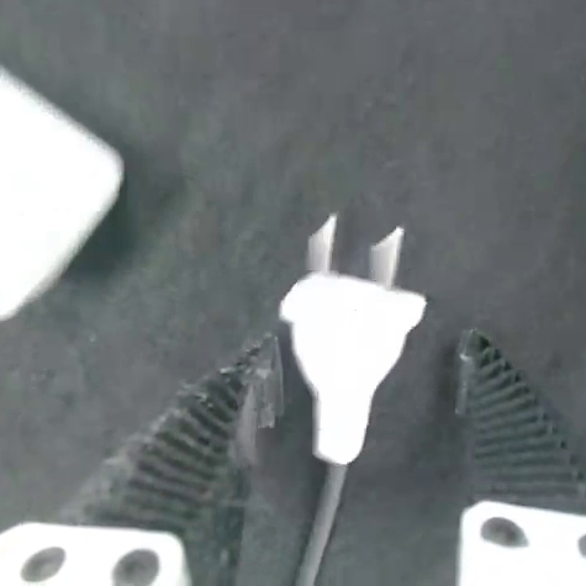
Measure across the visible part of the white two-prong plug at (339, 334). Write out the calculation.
True size ≈ 2.6 cm
Edges: (280, 307), (397, 360)
Size in the image = sqrt((397 - 280)^2 + (360 - 307)^2) = 128 px
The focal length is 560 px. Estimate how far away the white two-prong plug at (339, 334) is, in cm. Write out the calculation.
Depth = focal length * true size / size in the image = 560 * 2.6 / 128 = 11.4 cm
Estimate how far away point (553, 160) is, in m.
0.12
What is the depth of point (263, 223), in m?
0.11
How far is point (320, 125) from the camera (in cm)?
10.9
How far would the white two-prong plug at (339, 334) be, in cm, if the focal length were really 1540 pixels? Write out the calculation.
Depth = focal length * true size / size in the image = 1540 * 2.6 / 128 = 31.3 cm
